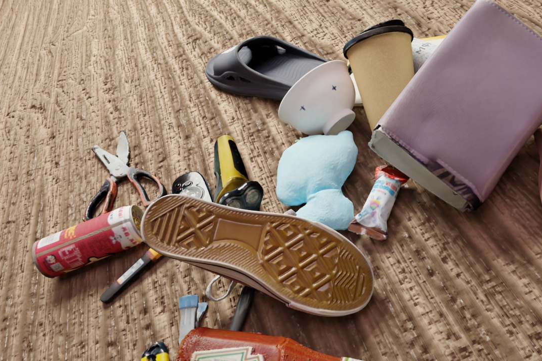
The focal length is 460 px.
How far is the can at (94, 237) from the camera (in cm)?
59.6
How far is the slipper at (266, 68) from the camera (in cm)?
74.5
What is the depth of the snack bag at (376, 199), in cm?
54.0
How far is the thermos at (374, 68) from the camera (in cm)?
59.7
